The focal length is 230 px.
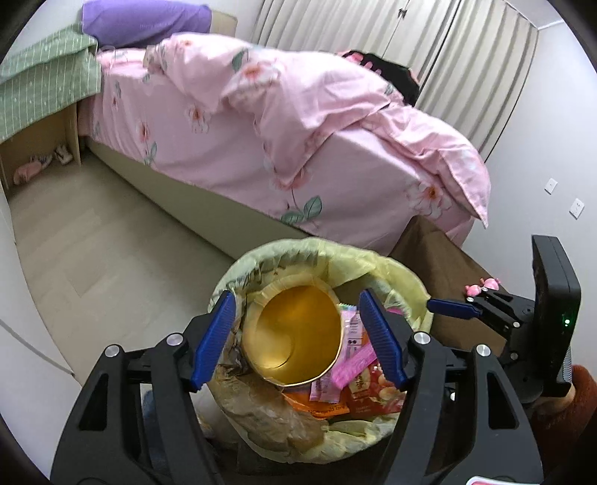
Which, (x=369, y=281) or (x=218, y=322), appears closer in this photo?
(x=218, y=322)

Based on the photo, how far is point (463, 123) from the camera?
58.66 inches

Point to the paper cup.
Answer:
[297, 336]

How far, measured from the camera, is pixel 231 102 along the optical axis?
37.9 cm

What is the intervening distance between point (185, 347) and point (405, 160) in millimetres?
497

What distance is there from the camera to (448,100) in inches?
57.03

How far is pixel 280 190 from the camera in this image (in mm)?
548

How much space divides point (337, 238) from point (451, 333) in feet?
1.231

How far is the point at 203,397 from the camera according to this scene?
474 mm

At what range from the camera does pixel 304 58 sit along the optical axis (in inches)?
15.06

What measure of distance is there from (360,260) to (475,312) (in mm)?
147

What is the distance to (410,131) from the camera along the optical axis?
1.384 ft

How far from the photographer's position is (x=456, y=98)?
1.400 meters

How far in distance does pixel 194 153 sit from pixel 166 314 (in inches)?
19.31

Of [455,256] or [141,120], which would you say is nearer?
[455,256]

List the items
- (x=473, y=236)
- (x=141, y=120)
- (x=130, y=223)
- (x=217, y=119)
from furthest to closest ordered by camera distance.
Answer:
1. (x=473, y=236)
2. (x=130, y=223)
3. (x=141, y=120)
4. (x=217, y=119)

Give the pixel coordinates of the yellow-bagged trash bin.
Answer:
(373, 261)

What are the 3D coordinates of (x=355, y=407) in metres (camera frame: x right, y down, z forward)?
(0.059, 0.166, 0.175)

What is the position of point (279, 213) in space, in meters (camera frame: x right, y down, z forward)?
(-0.042, -0.063, 0.585)
